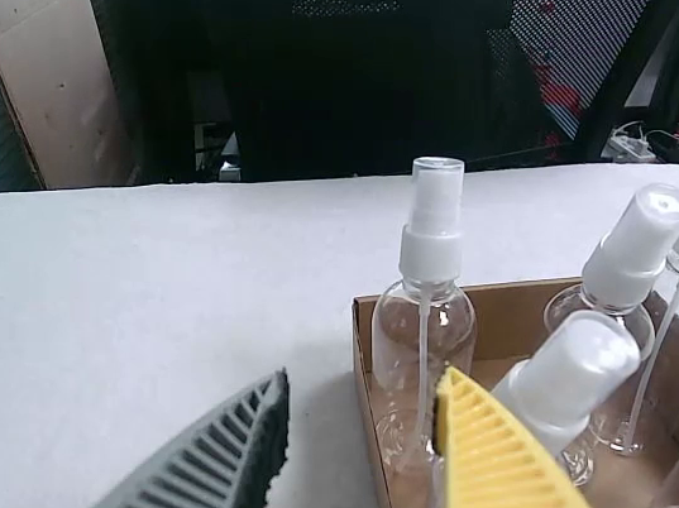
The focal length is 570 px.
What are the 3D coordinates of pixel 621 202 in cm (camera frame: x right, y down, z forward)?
(23.5, -4.3, 47.9)

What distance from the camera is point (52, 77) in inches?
46.37

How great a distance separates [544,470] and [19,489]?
0.893 ft

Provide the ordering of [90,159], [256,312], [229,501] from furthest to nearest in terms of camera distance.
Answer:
1. [90,159]
2. [256,312]
3. [229,501]

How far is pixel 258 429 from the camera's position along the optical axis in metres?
0.10

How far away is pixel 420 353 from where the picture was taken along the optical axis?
233 millimetres

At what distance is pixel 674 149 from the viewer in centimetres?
170.2

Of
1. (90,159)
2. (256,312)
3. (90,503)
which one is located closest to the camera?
(90,503)

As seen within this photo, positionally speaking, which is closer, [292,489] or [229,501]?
[229,501]

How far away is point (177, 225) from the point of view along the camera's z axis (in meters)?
0.46

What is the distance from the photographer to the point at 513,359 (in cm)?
33.1

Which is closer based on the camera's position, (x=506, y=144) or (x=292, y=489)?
(x=292, y=489)

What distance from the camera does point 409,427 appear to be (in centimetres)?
27.3

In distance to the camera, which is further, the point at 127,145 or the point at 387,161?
the point at 127,145

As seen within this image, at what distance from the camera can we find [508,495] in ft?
0.30

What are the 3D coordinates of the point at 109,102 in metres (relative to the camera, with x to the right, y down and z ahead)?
(-0.578, -0.379, 1.437)

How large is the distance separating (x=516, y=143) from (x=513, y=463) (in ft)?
2.08

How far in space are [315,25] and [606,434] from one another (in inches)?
17.60

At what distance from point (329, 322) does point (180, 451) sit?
27.6 centimetres

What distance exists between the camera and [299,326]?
0.37 metres

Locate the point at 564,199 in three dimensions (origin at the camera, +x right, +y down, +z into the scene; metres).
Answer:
(0.191, -0.047, 0.487)

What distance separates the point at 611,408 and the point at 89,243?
38.0 centimetres

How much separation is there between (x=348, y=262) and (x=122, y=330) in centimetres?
16.2
